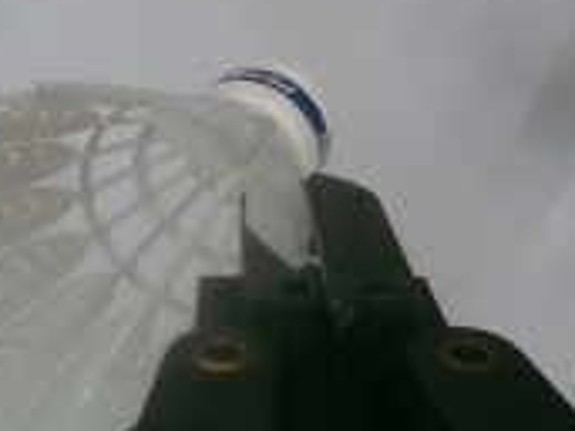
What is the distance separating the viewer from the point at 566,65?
0.494m

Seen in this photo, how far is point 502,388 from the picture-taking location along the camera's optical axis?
0.068m

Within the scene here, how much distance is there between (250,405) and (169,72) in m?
0.336

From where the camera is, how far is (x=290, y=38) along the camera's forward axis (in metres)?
0.418

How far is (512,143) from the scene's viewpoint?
454 millimetres

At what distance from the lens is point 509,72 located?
0.474 metres

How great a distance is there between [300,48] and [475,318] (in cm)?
17.8

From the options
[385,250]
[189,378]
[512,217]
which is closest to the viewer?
[189,378]

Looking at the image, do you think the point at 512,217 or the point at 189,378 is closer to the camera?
the point at 189,378

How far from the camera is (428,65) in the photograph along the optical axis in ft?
1.476

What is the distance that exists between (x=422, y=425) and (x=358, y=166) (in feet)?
1.121

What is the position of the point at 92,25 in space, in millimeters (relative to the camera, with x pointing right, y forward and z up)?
(-103, 373, 100)

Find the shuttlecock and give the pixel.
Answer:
[75,207]

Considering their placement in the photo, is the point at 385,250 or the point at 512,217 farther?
the point at 512,217

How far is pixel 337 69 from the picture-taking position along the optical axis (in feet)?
1.391

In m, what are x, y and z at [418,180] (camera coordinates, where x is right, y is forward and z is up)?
(0.073, 0.419, 0.020)

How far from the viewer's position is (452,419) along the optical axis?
0.063 m
